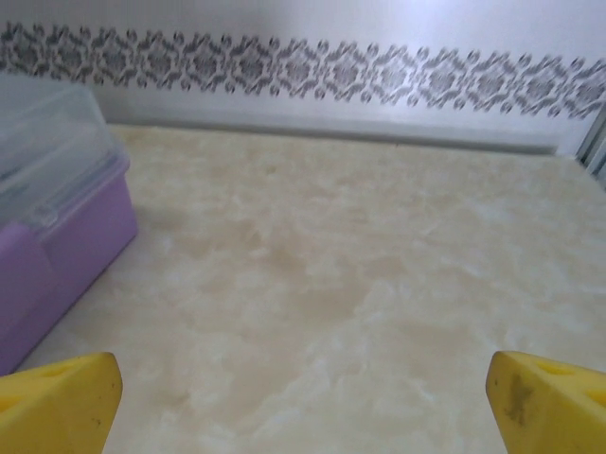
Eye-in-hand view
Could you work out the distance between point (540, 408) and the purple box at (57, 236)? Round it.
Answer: Close to 10 inches.
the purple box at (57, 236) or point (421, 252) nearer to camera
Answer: That's the purple box at (57, 236).
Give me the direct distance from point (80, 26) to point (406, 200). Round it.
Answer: approx 17 inches
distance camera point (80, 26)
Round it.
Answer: Somewhere near 18 inches.
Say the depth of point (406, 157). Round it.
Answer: Somewhere near 18 inches.
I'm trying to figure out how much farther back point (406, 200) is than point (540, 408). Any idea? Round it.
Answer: By about 12 inches.
